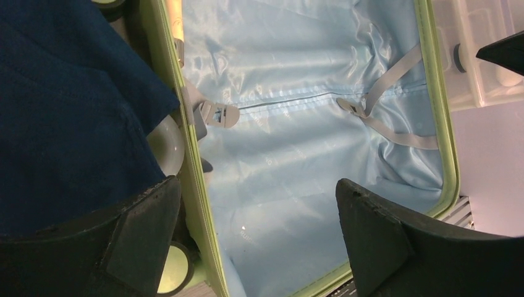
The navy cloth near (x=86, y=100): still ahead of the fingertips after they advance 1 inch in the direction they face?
yes

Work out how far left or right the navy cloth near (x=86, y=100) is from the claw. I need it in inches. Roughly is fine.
left 5

